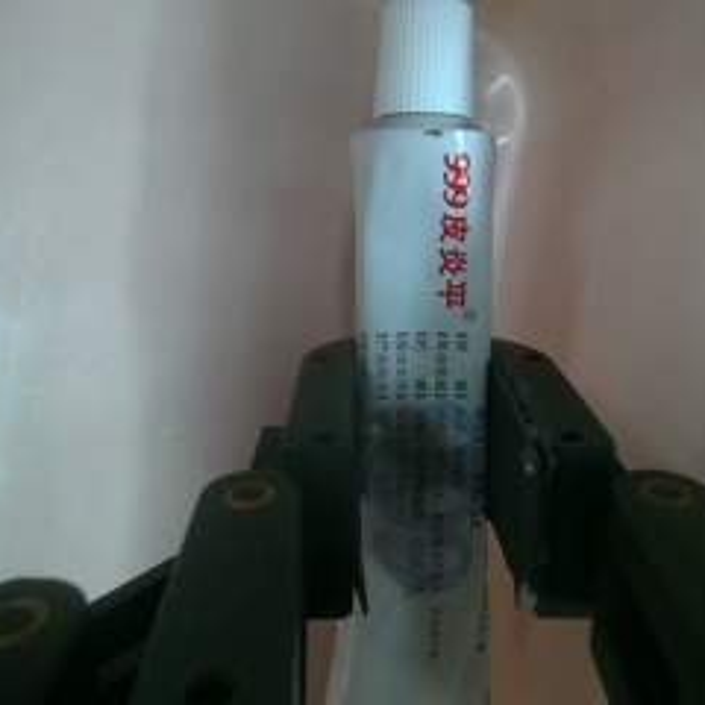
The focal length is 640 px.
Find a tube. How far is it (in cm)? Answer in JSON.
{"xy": [409, 650], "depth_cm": 9.7}
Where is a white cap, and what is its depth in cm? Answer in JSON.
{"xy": [427, 80], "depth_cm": 9.4}
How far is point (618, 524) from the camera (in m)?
0.07
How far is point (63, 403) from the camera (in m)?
0.13
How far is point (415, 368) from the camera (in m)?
0.10
